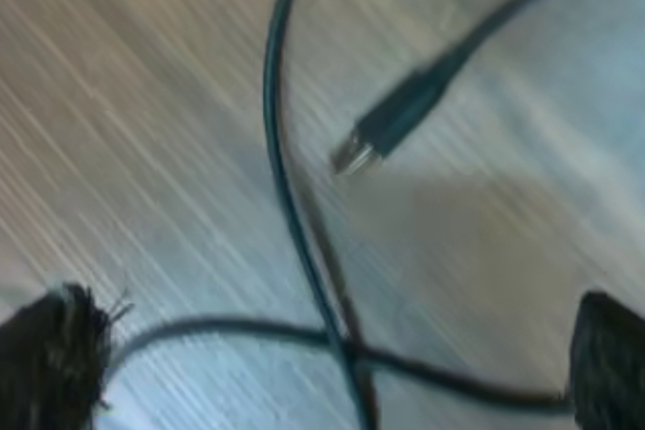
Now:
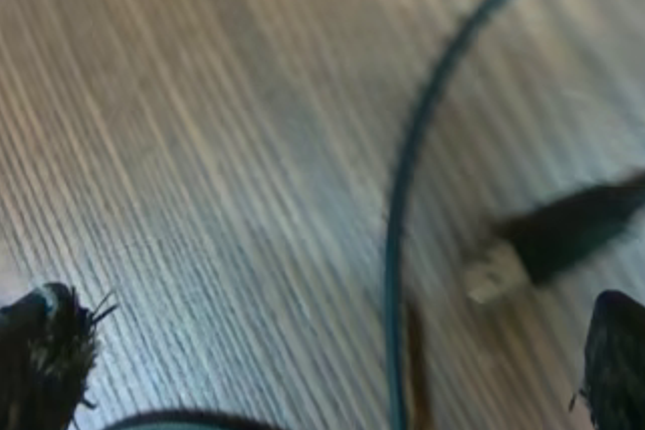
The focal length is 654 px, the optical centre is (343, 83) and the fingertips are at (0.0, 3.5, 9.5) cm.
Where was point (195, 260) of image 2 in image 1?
[145, 214]
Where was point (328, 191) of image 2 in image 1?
[224, 129]
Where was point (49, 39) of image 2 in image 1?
out of view
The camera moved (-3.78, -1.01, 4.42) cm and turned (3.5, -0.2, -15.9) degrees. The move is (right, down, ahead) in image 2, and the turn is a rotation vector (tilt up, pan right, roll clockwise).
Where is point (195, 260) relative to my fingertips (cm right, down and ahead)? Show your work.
In image 1: (145, 214)
Lens distortion: small
With the camera's turn undone = (145, 214) rotated by (-3.5, 0.2, 15.9) degrees = (111, 195)
Shift in x = 111 - 195 = -84 px
Pixels from centre = 111 - 343 = -232 px
Depth = (focal length * move right - pixels from centre * move ahead) / shift = (654 * (-3.78) - (-232) * 4.42) / (-84) = (-2472.12 - (-1025.44)) / (-84) = -1446.68 / (-84) = 17.2 cm
Right of the camera = (x - centre x) * depth / focal length = (195 - 343) * 17.2 / 654 = -3.9 cm
Down from the camera = (y - centre y) * depth / focal length = (260 - 83) * 17.2 / 654 = 4.7 cm
From the fingertips = (right, down, depth) - fingertips = (-3.9, 4.7, 17.2) - (0.0, 3.5, 9.5) = (-3.9, 1.2, 7.7) cm
Between the fingers? no
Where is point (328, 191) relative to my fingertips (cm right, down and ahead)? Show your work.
In image 1: (224, 129)
Lens distortion: small
With the camera's turn undone = (224, 129) rotated by (-3.5, 0.2, 15.9) degrees = (212, 135)
Shift in x = 212 - 328 = -116 px
Pixels from centre = 212 - 343 = -131 px
Depth = (focal length * move right - pixels from centre * move ahead) / shift = (654 * (-3.78) - (-131) * 4.42) / (-116) = (-2472.12 - (-579.02)) / (-116) = -1893.1 / (-116) = 16.3 cm
Right of the camera = (x - centre x) * depth / focal length = (328 - 343) * 16.3 / 654 = -0.4 cm
Down from the camera = (y - centre y) * depth / focal length = (191 - 83) * 16.3 / 654 = 2.7 cm
From the fingertips = (right, down, depth) - fingertips = (-0.4, 2.7, 16.3) - (0.0, 3.5, 9.5) = (-0.4, -0.8, 6.8) cm
Between the fingers? no
